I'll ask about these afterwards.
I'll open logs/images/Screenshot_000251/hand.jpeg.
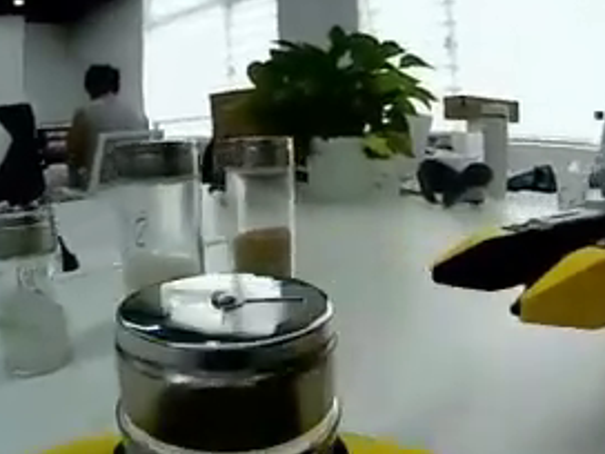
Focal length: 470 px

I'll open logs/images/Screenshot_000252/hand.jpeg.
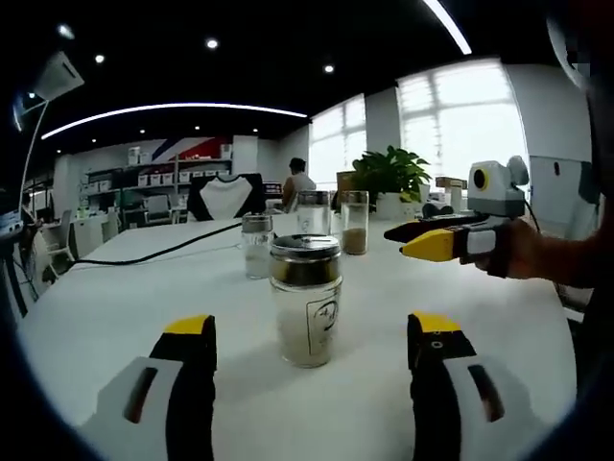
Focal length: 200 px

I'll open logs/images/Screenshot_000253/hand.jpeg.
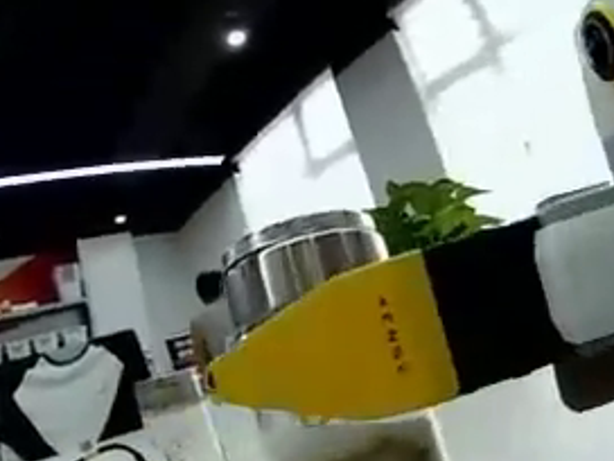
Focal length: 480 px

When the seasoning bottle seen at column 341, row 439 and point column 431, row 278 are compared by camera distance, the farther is the seasoning bottle seen at column 341, row 439.
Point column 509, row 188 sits 2462 mm from the camera.
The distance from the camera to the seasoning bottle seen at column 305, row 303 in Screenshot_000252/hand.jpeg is 106 mm.
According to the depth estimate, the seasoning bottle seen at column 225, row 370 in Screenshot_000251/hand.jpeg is 73 mm from the camera.
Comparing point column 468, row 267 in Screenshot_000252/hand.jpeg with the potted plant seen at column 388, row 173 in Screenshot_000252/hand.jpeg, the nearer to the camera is point column 468, row 267 in Screenshot_000252/hand.jpeg.
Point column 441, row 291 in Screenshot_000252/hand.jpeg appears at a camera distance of 216 mm.
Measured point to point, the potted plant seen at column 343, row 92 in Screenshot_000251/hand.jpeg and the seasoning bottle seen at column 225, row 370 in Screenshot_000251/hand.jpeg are 893 mm apart.
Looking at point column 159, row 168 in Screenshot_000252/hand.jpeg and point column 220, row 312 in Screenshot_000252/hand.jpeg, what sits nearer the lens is point column 220, row 312 in Screenshot_000252/hand.jpeg.
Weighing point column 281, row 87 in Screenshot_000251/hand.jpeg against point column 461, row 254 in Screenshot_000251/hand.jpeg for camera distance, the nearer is point column 461, row 254 in Screenshot_000251/hand.jpeg.
